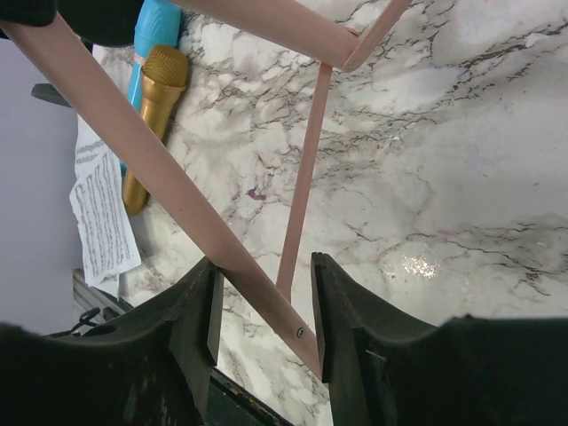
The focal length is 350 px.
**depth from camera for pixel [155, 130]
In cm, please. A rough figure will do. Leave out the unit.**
41

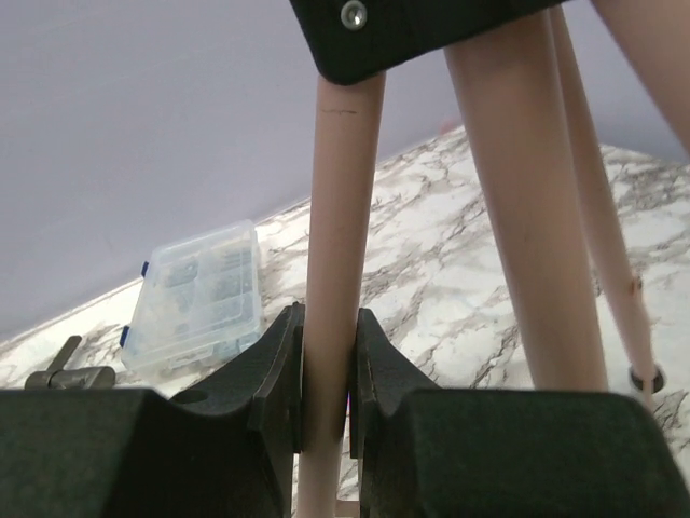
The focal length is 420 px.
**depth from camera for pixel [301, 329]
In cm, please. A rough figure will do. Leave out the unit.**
12

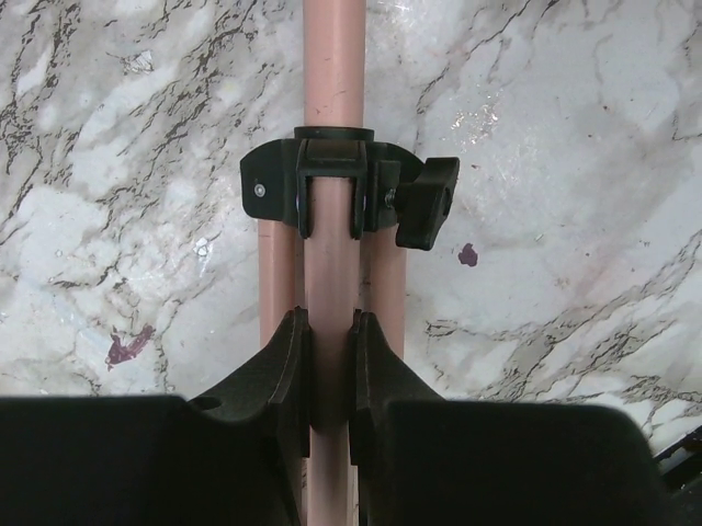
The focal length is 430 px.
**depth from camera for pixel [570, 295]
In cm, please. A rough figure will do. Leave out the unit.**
18

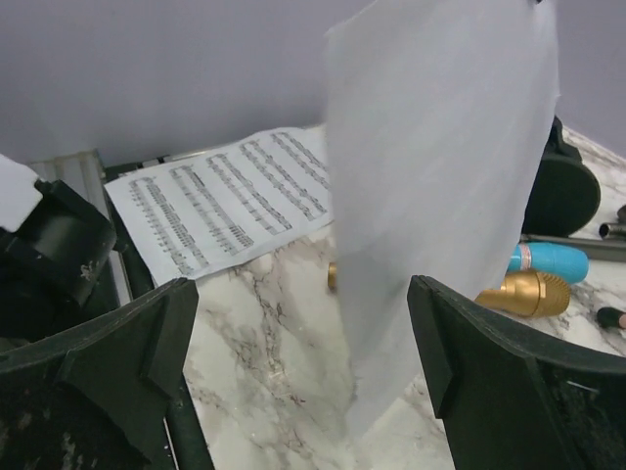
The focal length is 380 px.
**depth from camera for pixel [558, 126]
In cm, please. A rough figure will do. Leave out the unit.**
59

